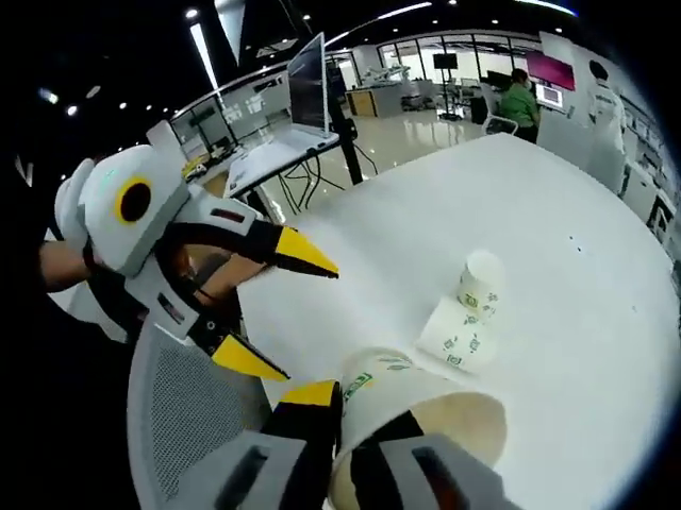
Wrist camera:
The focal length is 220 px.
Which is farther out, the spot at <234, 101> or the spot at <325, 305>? Farther: the spot at <234, 101>
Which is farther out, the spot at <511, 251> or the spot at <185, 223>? Farther: the spot at <511, 251>
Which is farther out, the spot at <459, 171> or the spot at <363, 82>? Farther: the spot at <363, 82>
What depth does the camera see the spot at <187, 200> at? Looks like 13.5 centimetres.
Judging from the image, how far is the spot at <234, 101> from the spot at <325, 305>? My estimate is 586.4 centimetres.
